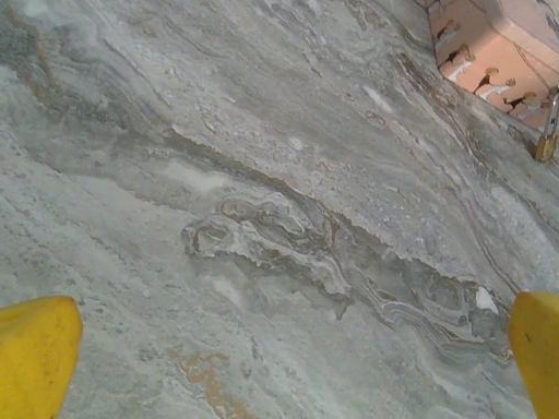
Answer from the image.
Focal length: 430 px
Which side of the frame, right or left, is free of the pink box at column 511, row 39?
Left.
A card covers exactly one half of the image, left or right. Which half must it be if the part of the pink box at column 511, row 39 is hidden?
Right.
